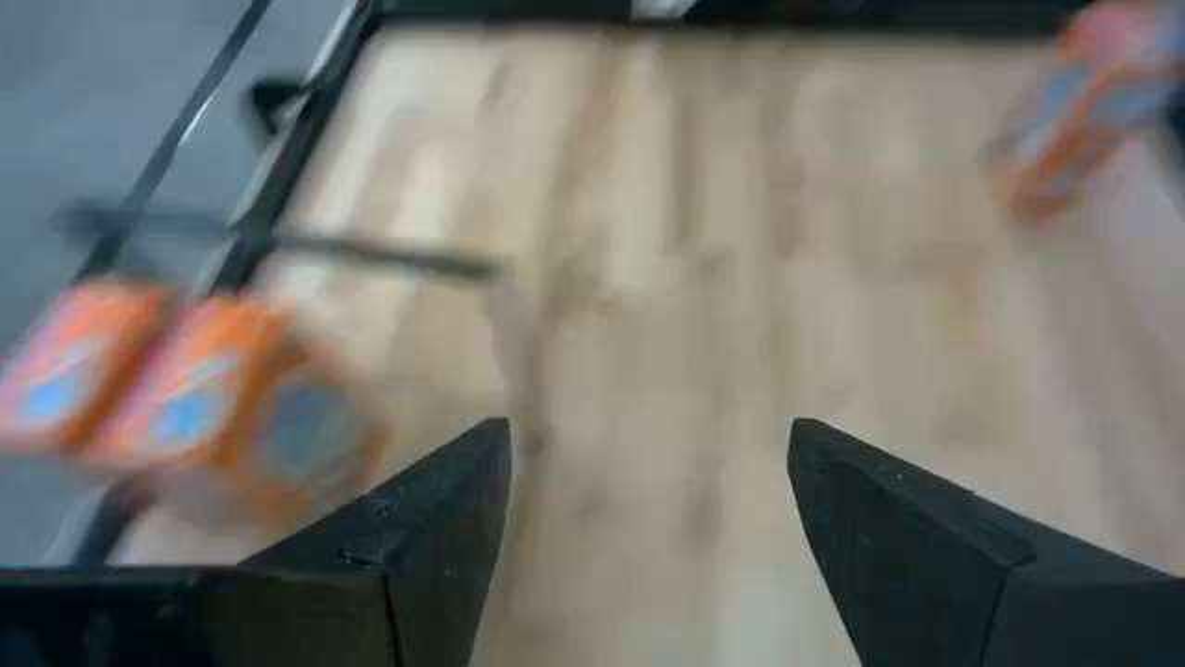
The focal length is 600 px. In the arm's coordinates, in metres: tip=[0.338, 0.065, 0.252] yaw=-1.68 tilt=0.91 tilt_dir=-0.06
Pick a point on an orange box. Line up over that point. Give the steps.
Orange box: at (67, 377)
Going straight down, the gripper lands at: (647, 622)
Gap right in the picture ≈ -0.221 m
Gap up in the picture ≈ 0.065 m
Picture right, in the arm's axes = (cos(yaw), sin(yaw)) = (cos(-1.68), sin(-1.68)) = (-0.109, -0.994)
Picture up, in the arm's axes = (-sin(yaw), cos(yaw)) = (0.994, -0.109)
Move = gap right × picture right + gap up × picture up = -0.221 × (-0.109, -0.994) + 0.065 × (0.994, -0.109) = (0.089, 0.213) m
Goal = tip + move = (0.338, 0.065) + (0.089, 0.213) = (0.427, 0.278) m
Distance to move = √(0.089² + 0.213²) = 0.231 m
Lined up before the move (within 0.02 m)? 0.231 ≥ 0.02, so no
